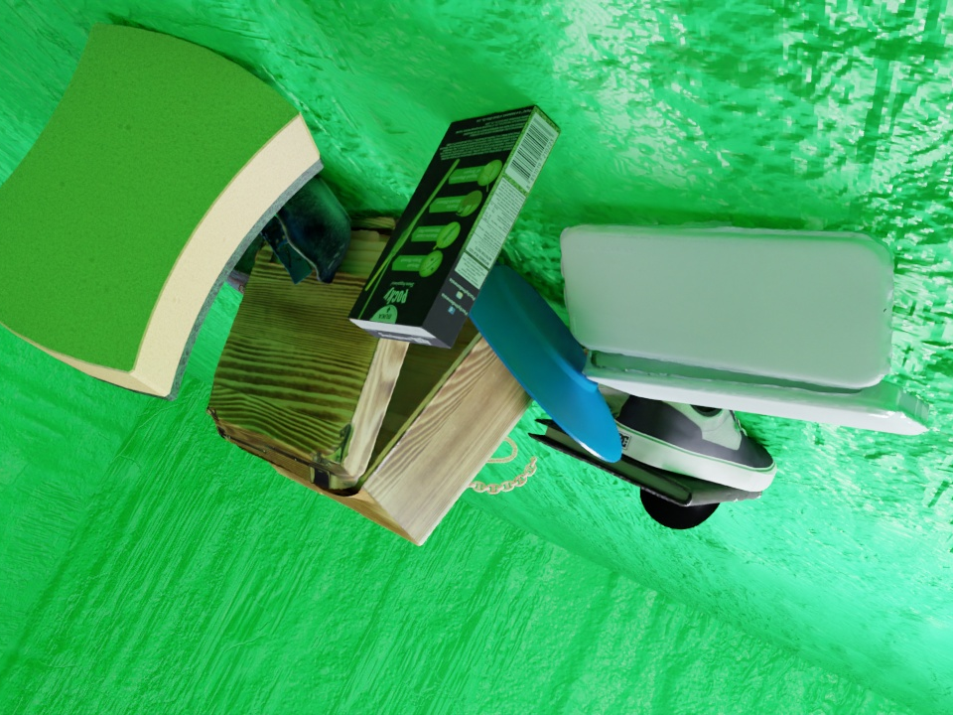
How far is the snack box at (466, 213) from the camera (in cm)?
55.2
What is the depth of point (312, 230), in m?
0.777
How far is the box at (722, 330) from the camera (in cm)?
58.0
